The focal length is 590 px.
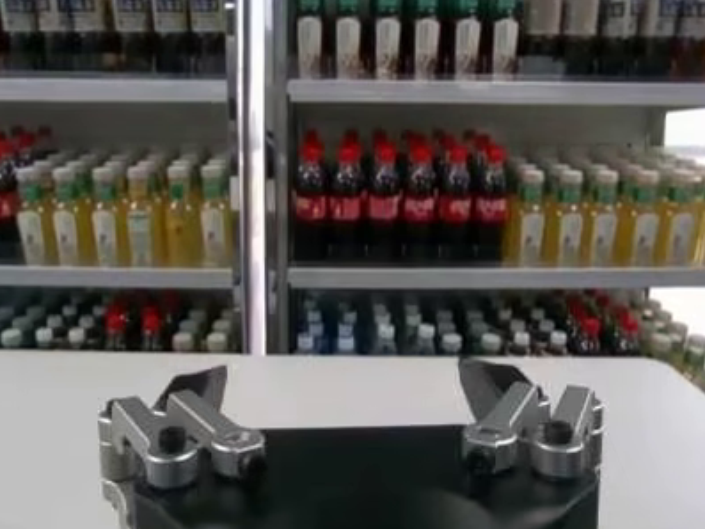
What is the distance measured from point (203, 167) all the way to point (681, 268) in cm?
96.1

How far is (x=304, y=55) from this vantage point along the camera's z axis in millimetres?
1088

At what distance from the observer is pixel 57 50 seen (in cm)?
108.4

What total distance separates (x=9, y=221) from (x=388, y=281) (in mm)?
756

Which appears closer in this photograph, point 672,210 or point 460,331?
point 672,210

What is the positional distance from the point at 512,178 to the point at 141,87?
0.74 metres

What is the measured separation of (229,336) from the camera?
1.23m

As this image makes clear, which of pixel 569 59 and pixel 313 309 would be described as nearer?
pixel 569 59

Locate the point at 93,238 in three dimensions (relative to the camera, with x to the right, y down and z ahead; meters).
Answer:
(-0.522, -0.052, 1.162)

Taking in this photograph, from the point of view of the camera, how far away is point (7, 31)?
1.06m

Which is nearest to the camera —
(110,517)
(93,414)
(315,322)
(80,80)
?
(110,517)

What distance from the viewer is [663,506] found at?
0.42 metres

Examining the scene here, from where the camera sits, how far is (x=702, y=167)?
47.73 inches

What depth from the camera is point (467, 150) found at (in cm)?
119.8

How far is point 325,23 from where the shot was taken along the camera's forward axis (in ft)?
3.60

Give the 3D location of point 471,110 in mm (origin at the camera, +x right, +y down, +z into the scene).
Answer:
(287, -372, 1428)

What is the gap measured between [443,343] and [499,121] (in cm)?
58.4

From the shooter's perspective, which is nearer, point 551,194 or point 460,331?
point 551,194

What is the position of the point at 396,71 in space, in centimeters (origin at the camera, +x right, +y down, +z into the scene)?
(8.4, -36.7, 111.5)

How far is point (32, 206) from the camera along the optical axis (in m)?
1.13

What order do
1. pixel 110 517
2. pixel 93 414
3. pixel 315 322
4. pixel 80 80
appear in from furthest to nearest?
pixel 315 322 > pixel 80 80 > pixel 93 414 > pixel 110 517

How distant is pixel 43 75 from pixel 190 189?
0.35 m

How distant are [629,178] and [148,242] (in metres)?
0.95
